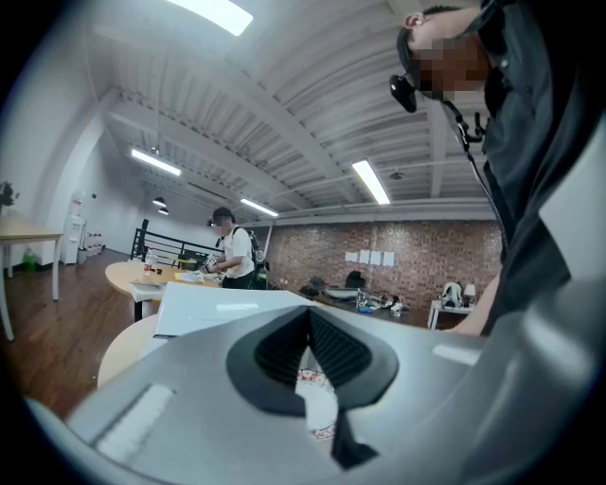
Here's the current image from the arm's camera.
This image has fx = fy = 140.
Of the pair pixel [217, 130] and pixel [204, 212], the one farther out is pixel [204, 212].
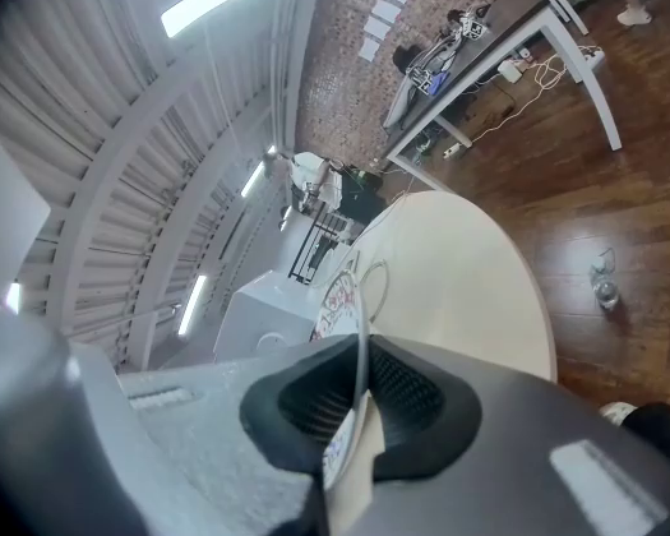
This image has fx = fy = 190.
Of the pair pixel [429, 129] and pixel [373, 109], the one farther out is pixel [373, 109].
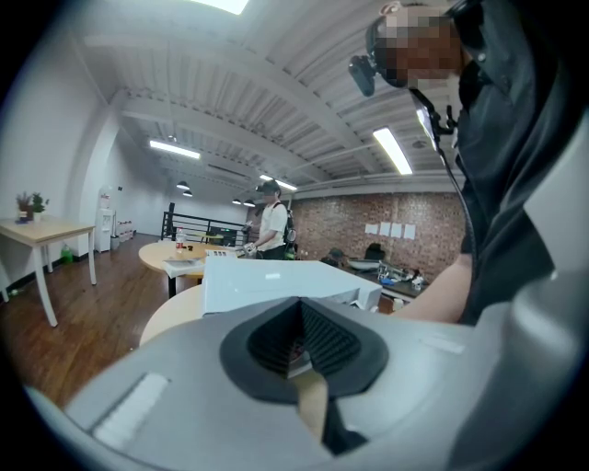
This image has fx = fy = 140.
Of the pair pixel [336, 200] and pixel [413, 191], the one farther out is pixel [336, 200].
